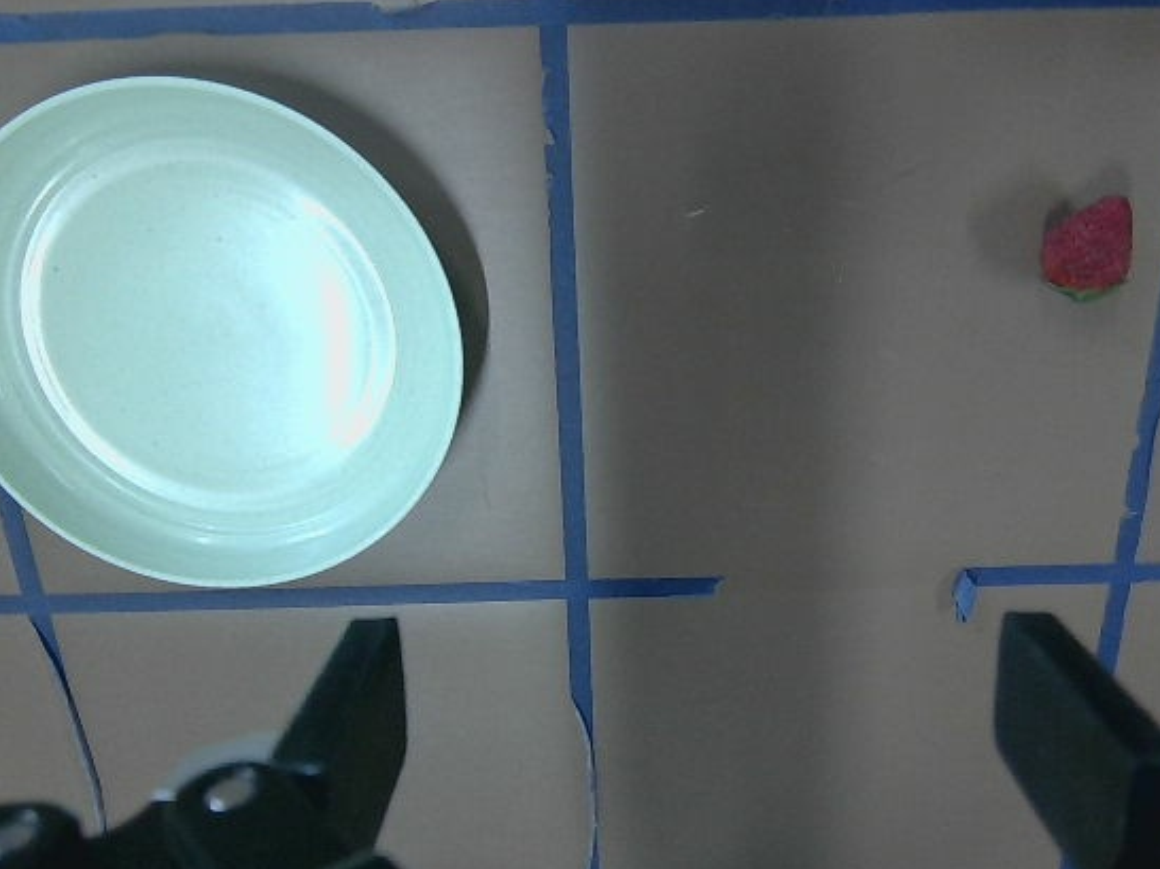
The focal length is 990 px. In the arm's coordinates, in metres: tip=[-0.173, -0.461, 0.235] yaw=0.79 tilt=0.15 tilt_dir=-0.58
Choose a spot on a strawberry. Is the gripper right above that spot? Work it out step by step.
Strawberry: at (1088, 247)
Where the gripper would land: (650, 285)
Offset right in the picture ≈ 0.156 m
Offset up in the picture ≈ 0.018 m
Picture right, in the arm's axes = (cos(yaw), sin(yaw)) = (cos(0.79), sin(0.79)) = (0.704, 0.710)
Picture up, in the arm's axes = (-sin(yaw), cos(yaw)) = (-0.710, 0.704)
Move = offset right × picture right + offset up × picture up = 0.156 × (0.704, 0.710) + 0.018 × (-0.710, 0.704) = (0.097, 0.123) m
New position = tip + move = (-0.173, -0.461) + (0.097, 0.123) = (-0.076, -0.338) m
Distance to move = √(0.097² + 0.123²) = 0.157 m
Lined up (within 0.02 m)? 0.157 ≥ 0.02, so no
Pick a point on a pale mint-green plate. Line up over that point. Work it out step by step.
Pale mint-green plate: at (196, 349)
Where the gripper would land: (650, 285)
Offset right in the picture ≈ -0.178 m
Offset up in the picture ≈ -0.022 m
Picture right, in the arm's axes = (cos(yaw), sin(yaw)) = (cos(0.79), sin(0.79)) = (0.704, 0.710)
Picture up, in the arm's axes = (-sin(yaw), cos(yaw)) = (-0.710, 0.704)
Move = offset right × picture right + offset up × picture up = -0.178 × (0.704, 0.710) + (-0.022) × (-0.710, 0.704) = (-0.110, -0.142) m
New position = tip + move = (-0.173, -0.461) + (-0.110, -0.142) = (-0.283, -0.603) m
Distance to move = √((-0.110)² + (-0.142)²) = 0.180 m
Lined up already (within 0.02 m)? 0.180 ≥ 0.02, so no
